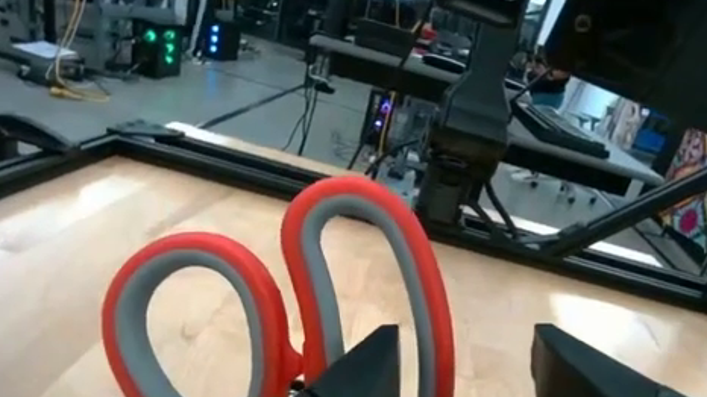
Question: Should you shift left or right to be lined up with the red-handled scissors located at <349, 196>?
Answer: left

